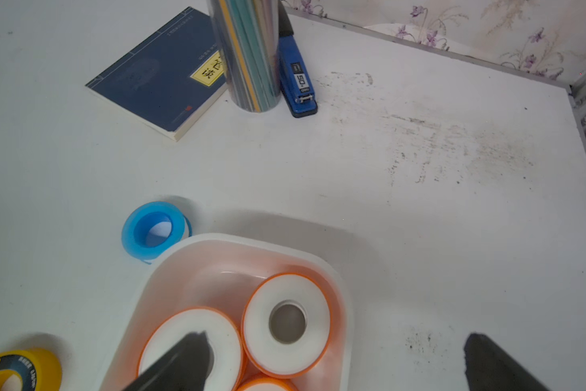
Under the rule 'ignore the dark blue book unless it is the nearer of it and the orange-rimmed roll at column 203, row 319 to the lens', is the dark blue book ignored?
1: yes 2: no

1

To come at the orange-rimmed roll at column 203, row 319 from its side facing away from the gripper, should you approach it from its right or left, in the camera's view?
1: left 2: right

1

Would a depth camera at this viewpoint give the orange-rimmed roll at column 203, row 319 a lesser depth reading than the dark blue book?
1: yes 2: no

1

